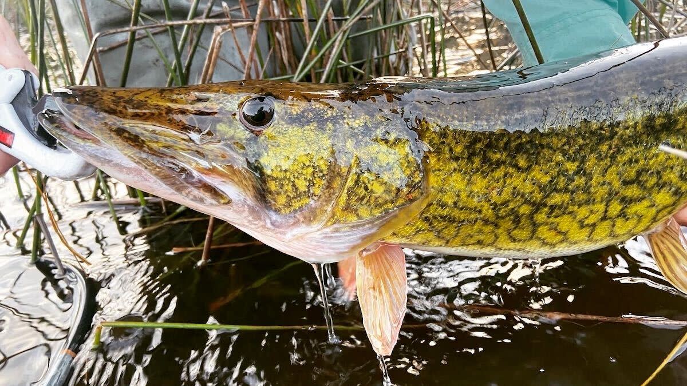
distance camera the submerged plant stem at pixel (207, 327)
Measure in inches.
10.1in
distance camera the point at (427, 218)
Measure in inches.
8.6in
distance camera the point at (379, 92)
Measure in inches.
8.5in
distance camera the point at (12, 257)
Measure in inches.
13.8in
